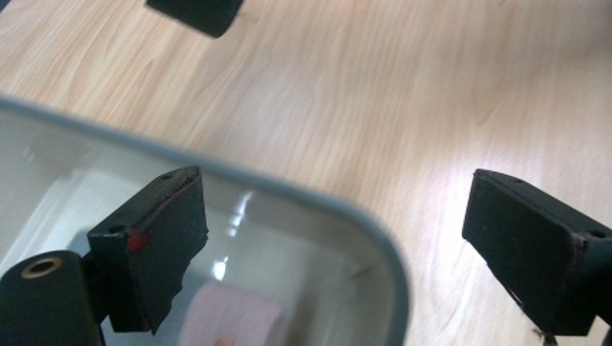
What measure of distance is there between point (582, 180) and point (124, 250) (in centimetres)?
27.1

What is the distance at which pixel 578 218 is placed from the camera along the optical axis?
0.066 metres

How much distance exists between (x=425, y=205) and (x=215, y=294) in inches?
5.86

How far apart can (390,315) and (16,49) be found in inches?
16.03

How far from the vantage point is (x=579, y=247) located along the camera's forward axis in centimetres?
6.0

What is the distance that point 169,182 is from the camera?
8.6 cm

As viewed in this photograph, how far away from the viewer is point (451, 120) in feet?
0.772

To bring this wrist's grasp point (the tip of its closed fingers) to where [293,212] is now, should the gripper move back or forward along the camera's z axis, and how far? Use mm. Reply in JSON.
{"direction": "forward", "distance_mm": 88}

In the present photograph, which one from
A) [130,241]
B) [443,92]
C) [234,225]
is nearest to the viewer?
[130,241]

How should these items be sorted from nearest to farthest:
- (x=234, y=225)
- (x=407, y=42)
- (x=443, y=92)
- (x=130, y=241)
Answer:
(x=130, y=241) < (x=234, y=225) < (x=443, y=92) < (x=407, y=42)

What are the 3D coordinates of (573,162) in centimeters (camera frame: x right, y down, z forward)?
(18.8, -0.7, 21.6)

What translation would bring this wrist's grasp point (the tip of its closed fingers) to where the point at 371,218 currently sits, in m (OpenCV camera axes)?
(0.035, 0.025, 0.101)

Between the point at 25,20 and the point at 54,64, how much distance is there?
2.91 inches

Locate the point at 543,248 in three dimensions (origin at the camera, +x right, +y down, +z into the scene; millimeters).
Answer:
(53, 17, 68)

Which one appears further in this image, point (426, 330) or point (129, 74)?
point (129, 74)

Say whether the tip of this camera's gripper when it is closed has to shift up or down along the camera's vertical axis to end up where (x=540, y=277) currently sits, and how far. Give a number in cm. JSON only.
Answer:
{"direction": "down", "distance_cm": 1.7}

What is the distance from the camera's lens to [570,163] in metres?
0.216

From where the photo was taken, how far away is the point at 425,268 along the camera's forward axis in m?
0.200

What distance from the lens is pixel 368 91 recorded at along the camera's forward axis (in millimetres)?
250

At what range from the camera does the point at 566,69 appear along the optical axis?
243 mm

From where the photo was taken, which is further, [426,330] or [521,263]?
[426,330]

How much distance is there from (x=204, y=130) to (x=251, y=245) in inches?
4.04

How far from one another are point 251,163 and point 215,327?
11.3 cm

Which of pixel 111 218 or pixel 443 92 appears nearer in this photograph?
pixel 111 218

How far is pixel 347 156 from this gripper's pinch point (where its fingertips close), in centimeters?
12.3

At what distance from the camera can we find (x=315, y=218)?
0.655 feet

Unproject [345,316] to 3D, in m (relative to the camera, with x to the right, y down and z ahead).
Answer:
(0.025, 0.089, 0.192)
